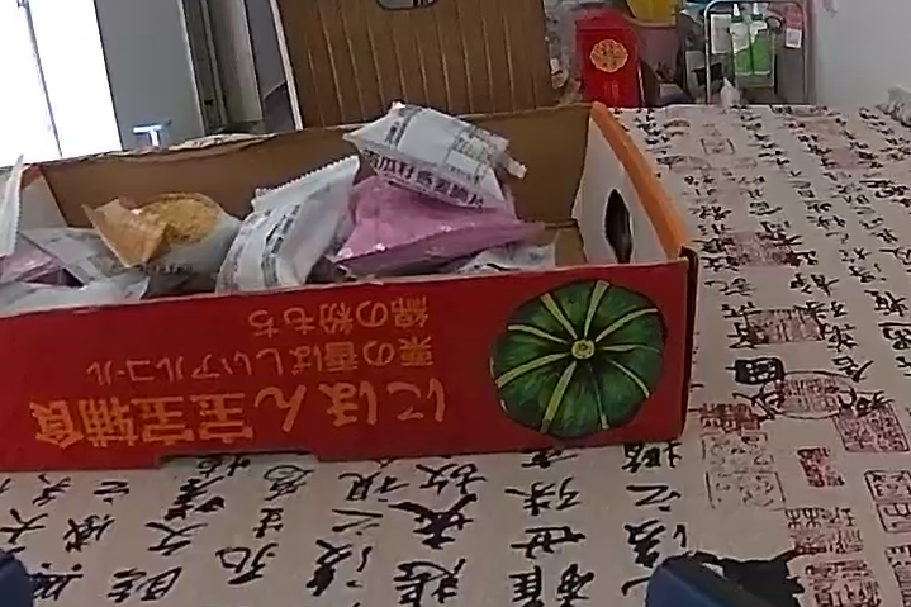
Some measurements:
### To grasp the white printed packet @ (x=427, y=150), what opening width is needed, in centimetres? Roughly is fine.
About 3cm, judging by the image.

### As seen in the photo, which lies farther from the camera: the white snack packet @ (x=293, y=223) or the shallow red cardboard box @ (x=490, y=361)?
The white snack packet sits farther back.

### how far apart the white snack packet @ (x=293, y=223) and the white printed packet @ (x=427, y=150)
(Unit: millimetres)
About 58mm apart.

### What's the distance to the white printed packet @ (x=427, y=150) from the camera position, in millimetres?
That's 332mm.

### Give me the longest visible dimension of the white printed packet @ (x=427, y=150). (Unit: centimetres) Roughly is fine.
It's about 5cm long.

